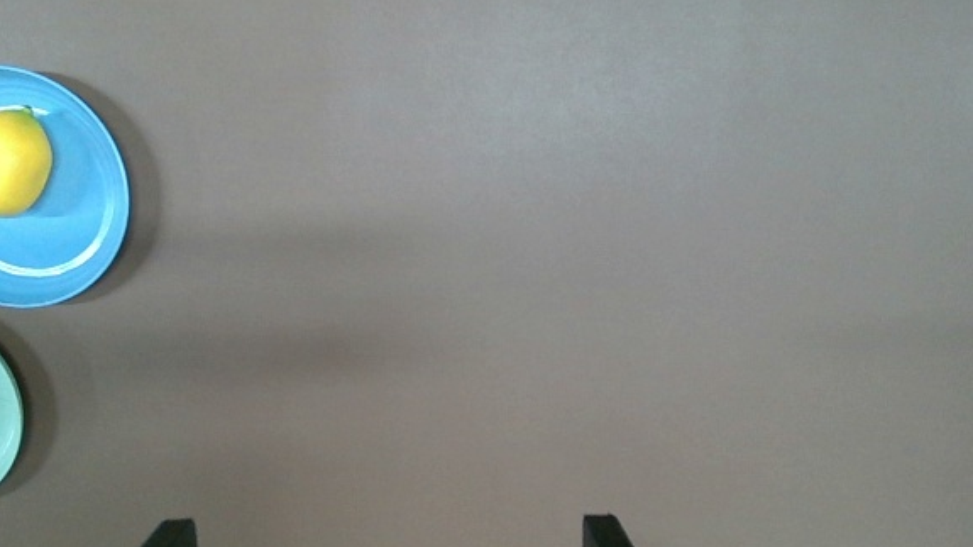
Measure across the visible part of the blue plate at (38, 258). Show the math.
Actual size ≈ 19.5 cm
Edge pixels: (10, 66), (10, 305)
Size in the image = 305 − 66 = 239 px
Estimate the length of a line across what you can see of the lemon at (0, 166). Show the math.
Actual size ≈ 8.2 cm
Edge pixels: (0, 110), (0, 215)
Size in the image = 215 − 110 = 105 px
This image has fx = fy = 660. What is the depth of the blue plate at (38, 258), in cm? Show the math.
Distance from the camera = focal length × actual size / size in the image = 660 × 19.5 / 239 = 53.8 cm
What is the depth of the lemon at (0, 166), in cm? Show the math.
Distance from the camera = focal length × actual size / size in the image = 660 × 8.2 / 105 = 51.5 cm
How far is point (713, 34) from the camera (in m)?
0.53
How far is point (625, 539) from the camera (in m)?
0.14
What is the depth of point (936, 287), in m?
0.56
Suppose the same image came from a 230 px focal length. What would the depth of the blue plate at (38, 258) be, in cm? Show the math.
Distance from the camera = focal length × actual size / size in the image = 230 × 19.5 / 239 = 18.8 cm
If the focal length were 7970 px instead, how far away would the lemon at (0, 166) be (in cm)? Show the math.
Distance from the camera = focal length × actual size / size in the image = 7970 × 8.2 / 105 = 622.4 cm
